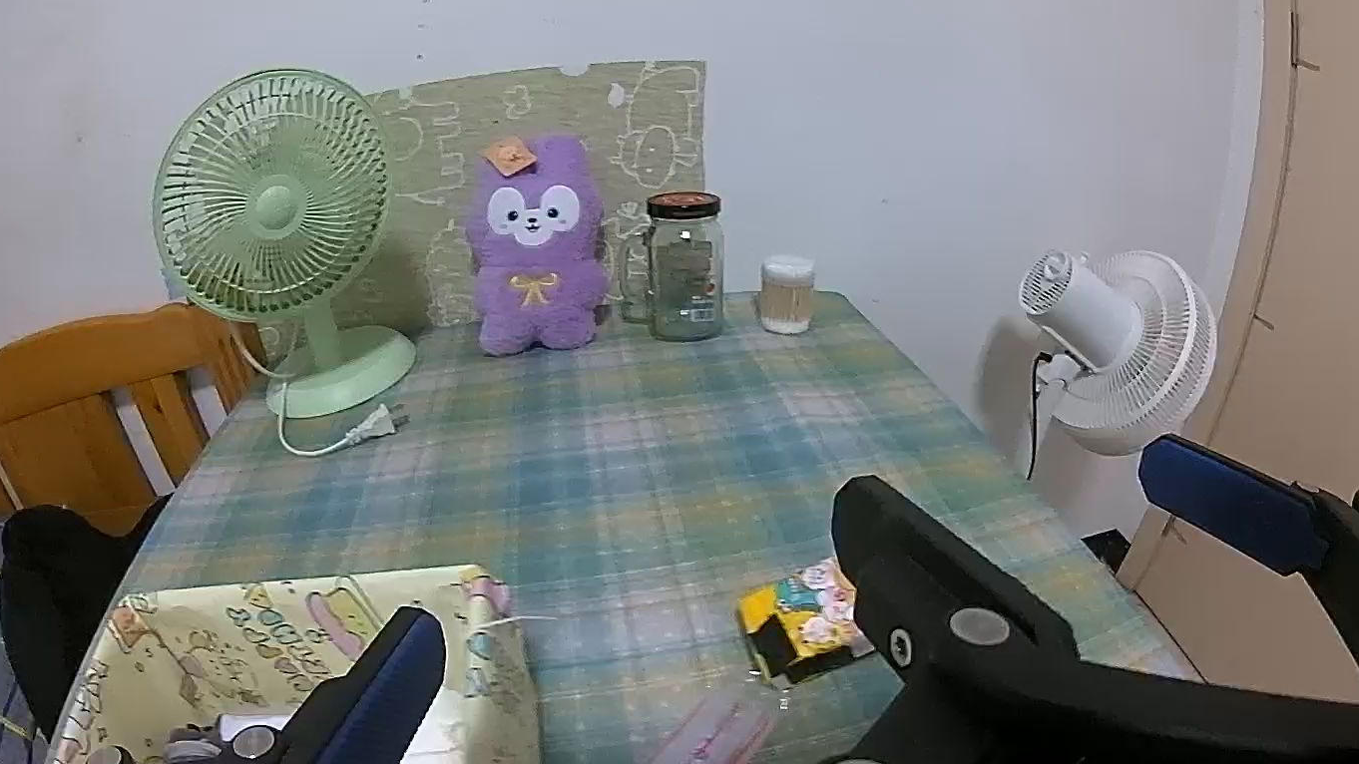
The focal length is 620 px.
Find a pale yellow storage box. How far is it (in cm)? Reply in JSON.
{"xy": [503, 751], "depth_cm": 17.2}
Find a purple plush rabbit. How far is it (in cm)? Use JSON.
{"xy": [538, 246], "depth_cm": 55.5}
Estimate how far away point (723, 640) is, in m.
0.312
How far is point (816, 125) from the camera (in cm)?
62.7
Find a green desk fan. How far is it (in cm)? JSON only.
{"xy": [283, 241], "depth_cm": 39.2}
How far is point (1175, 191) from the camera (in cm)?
73.8
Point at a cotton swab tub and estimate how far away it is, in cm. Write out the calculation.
Pixel: (787, 296)
Endpoints: (783, 335), (788, 255)
Apparent span = sqrt((788 - 783)^2 + (335 - 255)^2) = 80 px
Real span: about 8.3 cm
Distance from the camera = focal length * real span / apparent span = 620 * 8.3 / 80 = 64.3 cm
